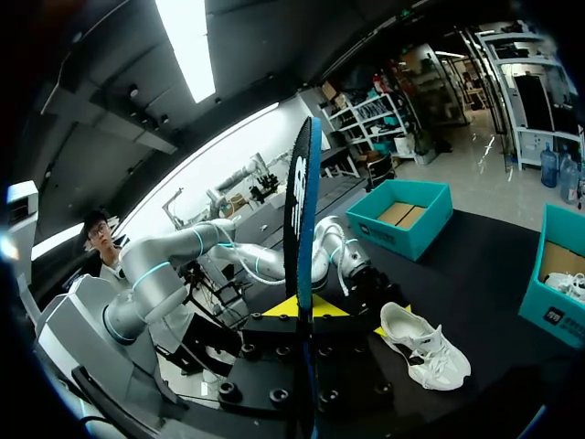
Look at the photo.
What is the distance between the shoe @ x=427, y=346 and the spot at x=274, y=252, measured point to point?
55cm
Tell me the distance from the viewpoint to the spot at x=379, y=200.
90cm
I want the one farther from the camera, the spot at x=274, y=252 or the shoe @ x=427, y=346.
The spot at x=274, y=252
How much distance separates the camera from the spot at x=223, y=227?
66cm
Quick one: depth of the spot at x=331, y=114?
459cm
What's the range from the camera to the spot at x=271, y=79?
395cm
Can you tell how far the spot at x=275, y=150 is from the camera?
466cm
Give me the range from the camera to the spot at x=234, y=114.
406cm
